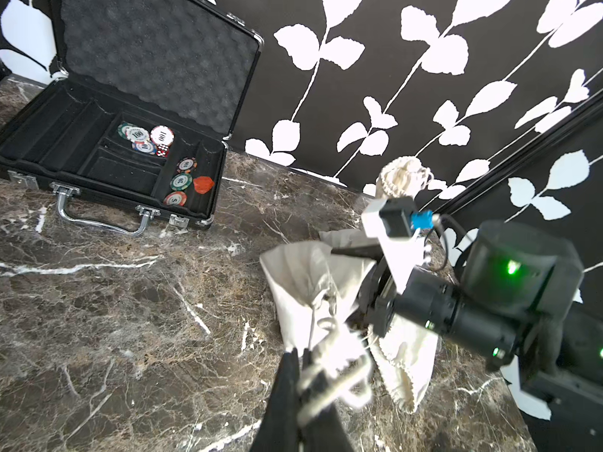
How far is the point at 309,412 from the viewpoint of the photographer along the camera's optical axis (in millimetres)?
66

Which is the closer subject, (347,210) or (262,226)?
(262,226)

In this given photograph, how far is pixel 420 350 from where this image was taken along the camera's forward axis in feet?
1.348

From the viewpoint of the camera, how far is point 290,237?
1.807 ft

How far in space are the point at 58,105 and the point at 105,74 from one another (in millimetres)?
90

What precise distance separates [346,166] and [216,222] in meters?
0.420

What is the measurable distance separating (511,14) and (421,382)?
2.118 feet

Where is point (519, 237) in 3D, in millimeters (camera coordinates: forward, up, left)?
(214, -9, -183)

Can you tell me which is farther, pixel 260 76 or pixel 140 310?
pixel 260 76

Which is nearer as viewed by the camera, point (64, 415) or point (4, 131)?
point (64, 415)

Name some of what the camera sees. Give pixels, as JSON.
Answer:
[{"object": "white drawstring cord", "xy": [340, 381]}]

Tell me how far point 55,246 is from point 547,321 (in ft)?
1.789

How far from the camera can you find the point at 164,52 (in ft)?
1.391

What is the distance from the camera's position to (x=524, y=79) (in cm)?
57.8

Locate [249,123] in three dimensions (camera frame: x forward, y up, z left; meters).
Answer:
(0.593, 0.228, 0.123)

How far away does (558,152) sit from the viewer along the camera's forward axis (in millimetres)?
699

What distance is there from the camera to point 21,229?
32.8 cm

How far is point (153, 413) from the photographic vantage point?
30.2 cm
